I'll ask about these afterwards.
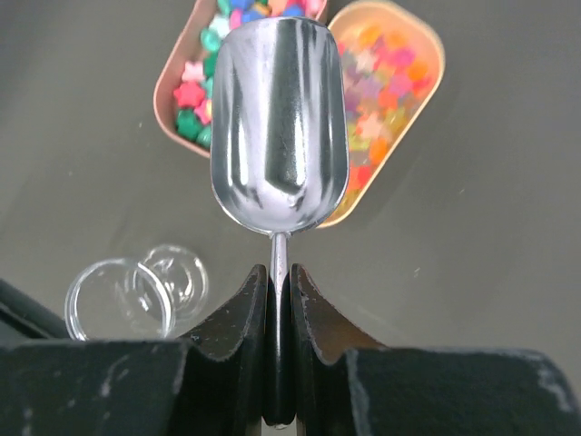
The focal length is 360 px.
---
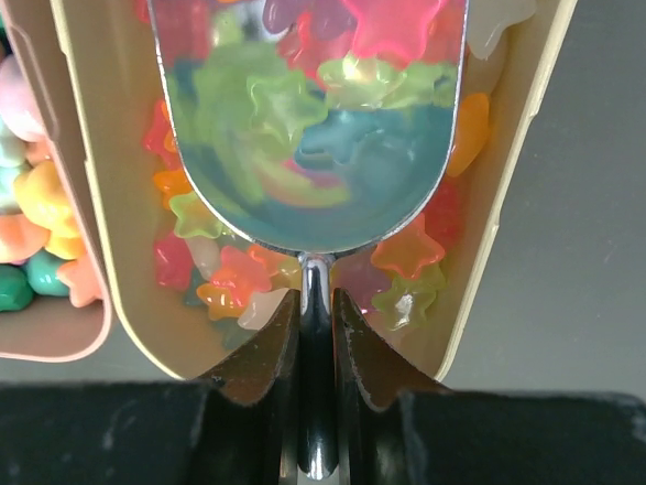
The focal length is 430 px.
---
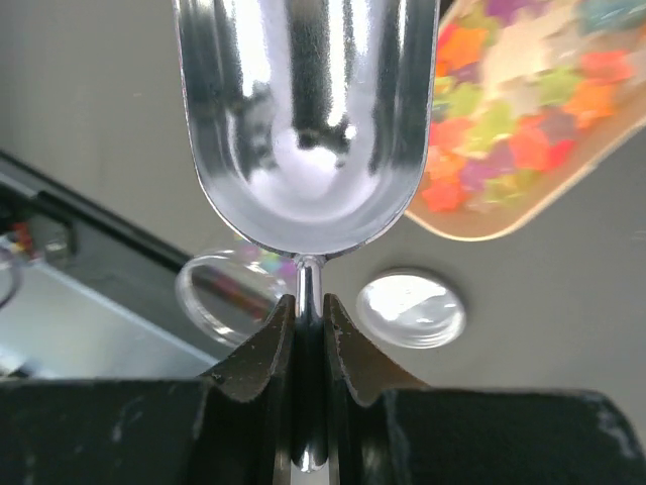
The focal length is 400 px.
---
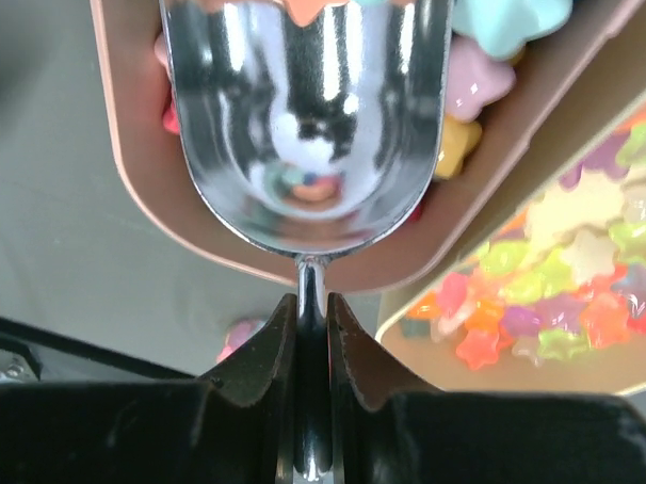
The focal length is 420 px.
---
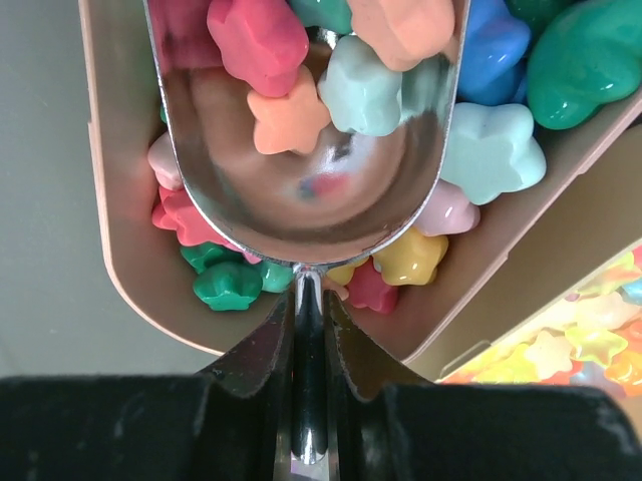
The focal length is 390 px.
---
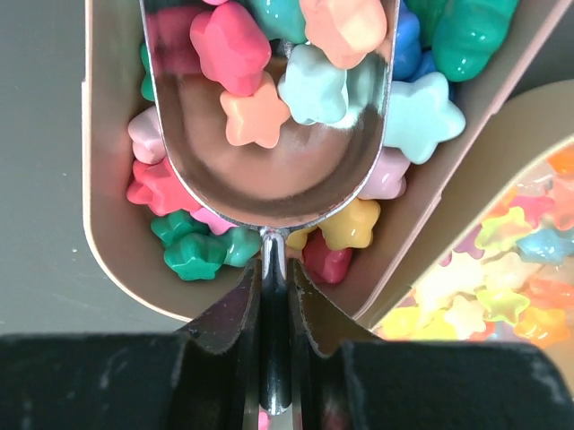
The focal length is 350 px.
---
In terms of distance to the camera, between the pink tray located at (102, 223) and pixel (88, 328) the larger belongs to pixel (88, 328).
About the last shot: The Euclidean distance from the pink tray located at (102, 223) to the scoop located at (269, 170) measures 6 centimeters.
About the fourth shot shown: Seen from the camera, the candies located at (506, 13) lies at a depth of 9 centimeters.
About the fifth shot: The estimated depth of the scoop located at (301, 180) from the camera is 11 centimeters.
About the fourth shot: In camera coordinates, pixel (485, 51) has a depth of 10 centimeters.
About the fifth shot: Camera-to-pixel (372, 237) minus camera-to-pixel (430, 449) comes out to 7 centimeters.
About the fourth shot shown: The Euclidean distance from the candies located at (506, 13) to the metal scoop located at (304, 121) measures 5 centimeters.
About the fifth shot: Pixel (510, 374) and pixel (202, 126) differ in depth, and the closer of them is pixel (202, 126).
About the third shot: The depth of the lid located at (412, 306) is 34 centimeters.
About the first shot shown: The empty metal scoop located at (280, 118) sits 13 centimeters from the camera.
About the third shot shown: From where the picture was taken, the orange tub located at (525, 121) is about 21 centimeters away.
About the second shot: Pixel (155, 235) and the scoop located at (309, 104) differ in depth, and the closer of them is the scoop located at (309, 104).
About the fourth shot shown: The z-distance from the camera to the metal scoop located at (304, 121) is 10 centimeters.
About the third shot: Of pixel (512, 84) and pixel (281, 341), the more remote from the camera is pixel (512, 84).
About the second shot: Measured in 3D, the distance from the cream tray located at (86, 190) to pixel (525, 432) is 12 centimeters.
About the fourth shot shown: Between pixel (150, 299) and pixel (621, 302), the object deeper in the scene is pixel (150, 299).
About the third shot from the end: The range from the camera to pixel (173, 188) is 15 centimeters.
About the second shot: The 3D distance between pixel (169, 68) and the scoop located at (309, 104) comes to 3 centimeters.
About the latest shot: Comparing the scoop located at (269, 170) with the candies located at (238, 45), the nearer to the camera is the candies.
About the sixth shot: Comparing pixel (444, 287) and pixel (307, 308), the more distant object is pixel (444, 287).
